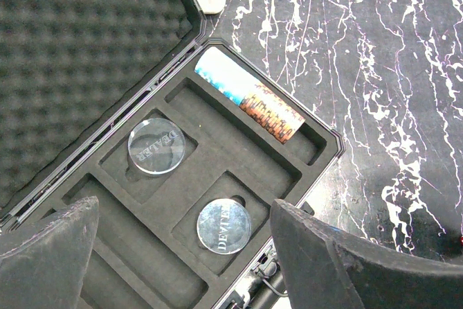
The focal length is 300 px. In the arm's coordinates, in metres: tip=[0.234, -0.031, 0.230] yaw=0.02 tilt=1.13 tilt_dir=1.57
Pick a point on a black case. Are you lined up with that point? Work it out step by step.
Black case: at (157, 282)
Where the gripper would land if it went straight down: (175, 226)
Error right in the picture ~ -0.017 m
Error up in the picture ~ -0.057 m
Picture right, in the arm's axes = (cos(yaw), sin(yaw)) = (cos(0.02), sin(0.02)) = (1.000, 0.020)
Picture up, in the arm's axes = (-sin(yaw), cos(yaw)) = (-0.020, 1.000)
Move = error right * picture right + error up * picture up = -0.017 * (1.000, 0.020) + (-0.057) * (-0.020, 1.000) = (-0.016, -0.057) m
Target = tip + move = (0.234, -0.031) + (-0.016, -0.057) = (0.218, -0.088) m
Distance to move = sqrt((-0.016)**2 + (-0.057)**2) = 0.059 m
Lined up (within 0.02 m)? 0.059 >= 0.02, so no
